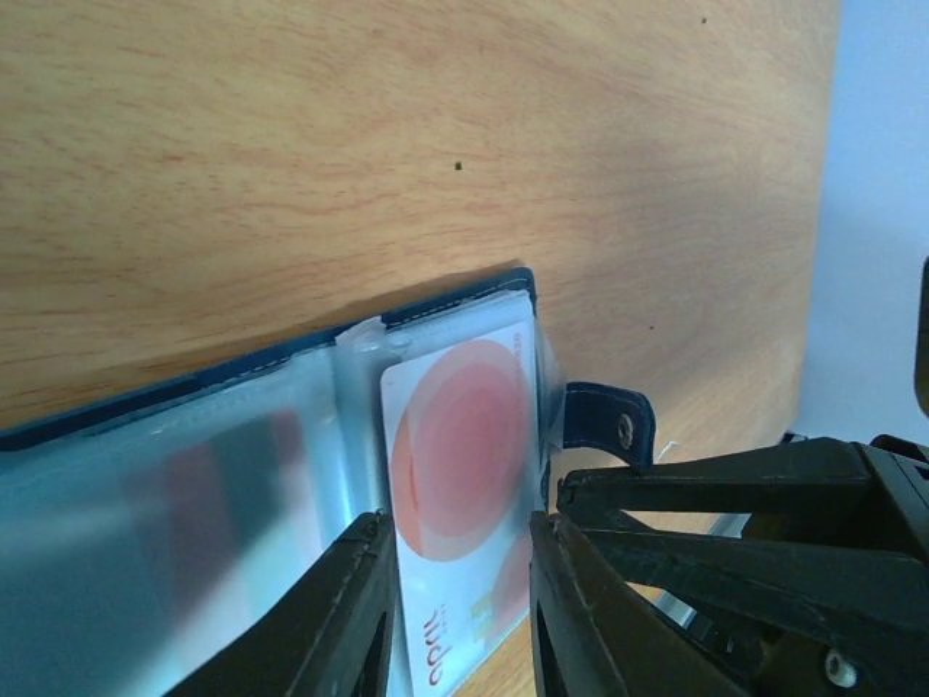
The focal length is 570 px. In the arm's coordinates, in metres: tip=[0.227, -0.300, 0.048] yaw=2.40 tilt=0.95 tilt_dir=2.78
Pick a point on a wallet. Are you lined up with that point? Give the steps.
Wallet: pixel (166, 507)
Where the gripper would land, going straight down: (343, 497)
Gap right in the picture ≈ -0.034 m
Gap up in the picture ≈ 0.009 m
Picture right, in the arm's axes = (cos(yaw), sin(yaw)) = (cos(2.40), sin(2.40)) = (-0.737, 0.675)
Picture up, in the arm's axes = (-sin(yaw), cos(yaw)) = (-0.675, -0.737)
Move = gap right × picture right + gap up × picture up = -0.034 × (-0.737, 0.675) + 0.009 × (-0.675, -0.737) = (0.019, -0.030) m
Target = tip + move = (0.227, -0.300) + (0.019, -0.030) = (0.246, -0.330) m
Length of the move = √(0.019² + (-0.030)²) = 0.036 m
Lined up (within 0.02 m)? 0.036 ≥ 0.02, so no
